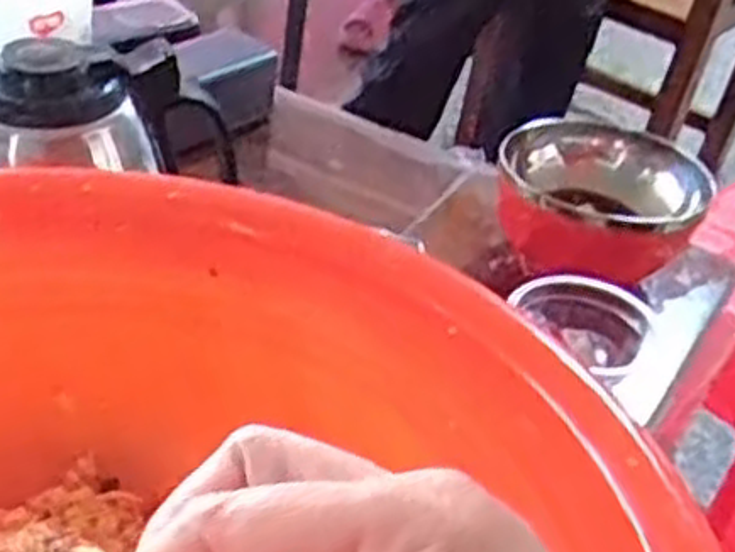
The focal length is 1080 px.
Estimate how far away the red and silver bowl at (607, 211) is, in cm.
64.5
